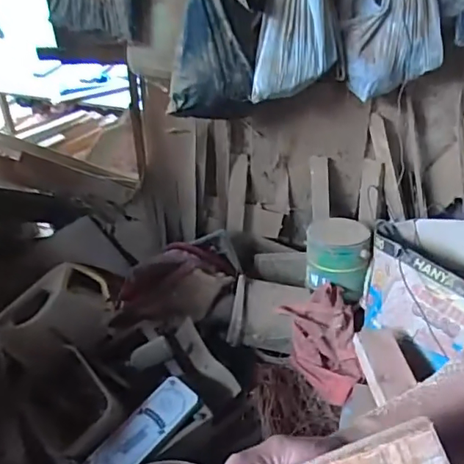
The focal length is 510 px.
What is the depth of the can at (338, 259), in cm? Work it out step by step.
Edges: (348, 218), (349, 301)
Real span ≈ 22.7 cm
Span in the image = √((349 − 348)² + (301 − 218)²) = 83 px
Depth = focal length × real span ÷ span in the image = 510 × 22.7 ÷ 83 = 139.5 cm
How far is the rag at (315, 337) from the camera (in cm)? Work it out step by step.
Edges: (313, 292), (341, 406)
Real span ≈ 29.2 cm
Span in the image = √((341 − 313)² + (406 − 292)²) = 117 px
Depth = focal length × real span ÷ span in the image = 510 × 29.2 ÷ 117 = 127.3 cm
